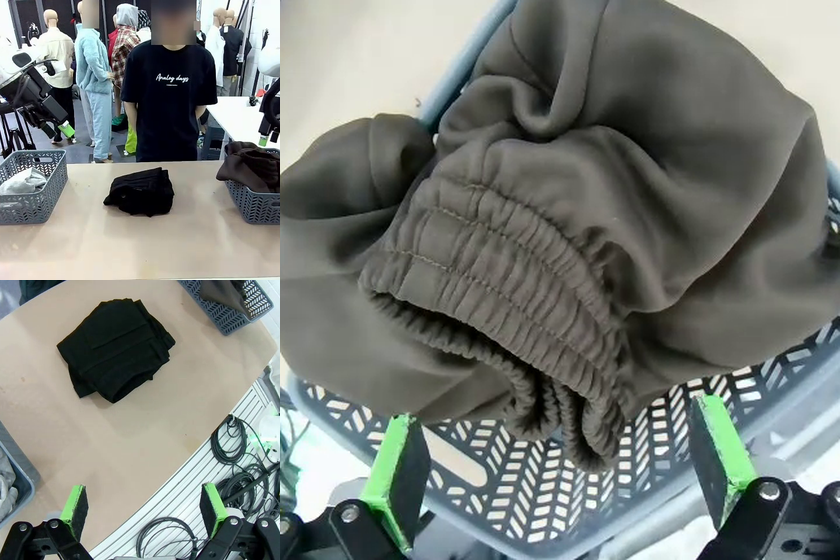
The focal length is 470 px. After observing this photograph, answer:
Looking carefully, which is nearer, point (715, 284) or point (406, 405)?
point (715, 284)

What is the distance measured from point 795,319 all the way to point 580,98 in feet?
0.44

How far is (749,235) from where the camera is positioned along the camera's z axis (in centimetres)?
17.5

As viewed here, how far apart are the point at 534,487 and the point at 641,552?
160.9cm

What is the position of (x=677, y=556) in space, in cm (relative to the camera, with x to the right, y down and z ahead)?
(41.3, 98.9, 145.1)

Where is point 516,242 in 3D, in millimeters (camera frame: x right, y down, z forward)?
(-15, -13, 160)

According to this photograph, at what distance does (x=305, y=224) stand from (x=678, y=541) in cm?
174.3

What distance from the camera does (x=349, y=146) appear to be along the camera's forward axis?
0.17 meters

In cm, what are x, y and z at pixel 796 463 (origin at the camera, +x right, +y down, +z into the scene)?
(80.9, 62.8, 139.4)

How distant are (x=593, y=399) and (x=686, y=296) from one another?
66 mm

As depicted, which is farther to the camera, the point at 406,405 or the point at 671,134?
the point at 406,405

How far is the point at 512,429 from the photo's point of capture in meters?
0.20

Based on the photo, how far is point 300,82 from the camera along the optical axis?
1.035 feet

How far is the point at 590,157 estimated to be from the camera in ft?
0.52

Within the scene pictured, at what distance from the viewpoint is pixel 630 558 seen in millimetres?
1646

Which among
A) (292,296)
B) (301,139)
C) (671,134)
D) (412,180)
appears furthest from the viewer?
(301,139)

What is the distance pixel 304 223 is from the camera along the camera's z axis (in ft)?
0.55

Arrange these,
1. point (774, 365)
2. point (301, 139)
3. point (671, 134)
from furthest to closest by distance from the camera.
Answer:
point (301, 139)
point (774, 365)
point (671, 134)

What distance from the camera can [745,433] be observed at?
223 mm

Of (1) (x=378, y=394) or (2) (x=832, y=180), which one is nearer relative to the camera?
(2) (x=832, y=180)

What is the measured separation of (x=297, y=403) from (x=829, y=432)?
158.5 cm

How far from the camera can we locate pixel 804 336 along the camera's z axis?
0.20m
